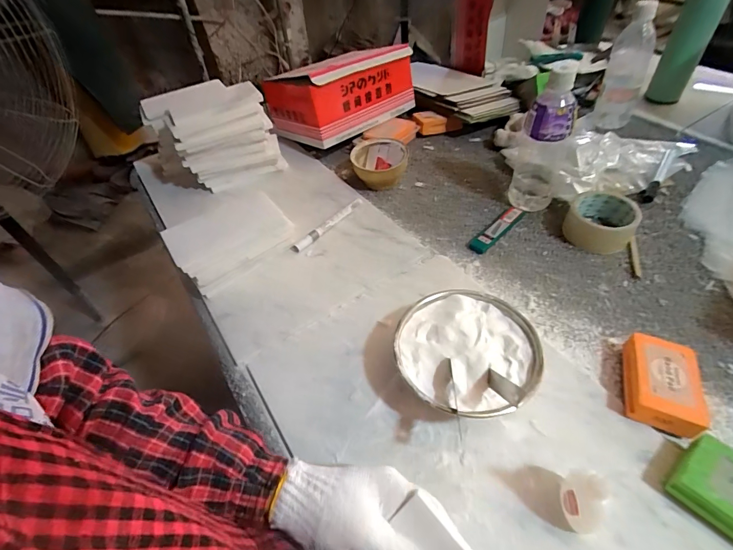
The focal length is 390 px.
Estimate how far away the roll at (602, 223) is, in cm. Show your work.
Opposite edges: (562, 222), (640, 222)
True size parallel to the image plane ≈ 11.2 cm
Size in the image = 640 - 562 = 78 px
Depth = focal length × true size / size in the image = 390 × 11.2 / 78 = 56.0 cm
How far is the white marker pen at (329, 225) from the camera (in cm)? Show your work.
Opposite edges: (293, 251), (360, 199)
True size parallel to the image plane ≈ 13.4 cm
Size in the image = √((360 - 293)² + (251 - 199)²) = 85 px
Depth = focal length × true size / size in the image = 390 × 13.4 / 85 = 61.5 cm
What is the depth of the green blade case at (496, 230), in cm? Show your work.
Opposite edges: (472, 251), (518, 209)
True size parallel to the image plane ≈ 9.5 cm
Size in the image = √((518 - 472)² + (251 - 209)²) = 62 px
Depth = focal length × true size / size in the image = 390 × 9.5 / 62 = 59.8 cm
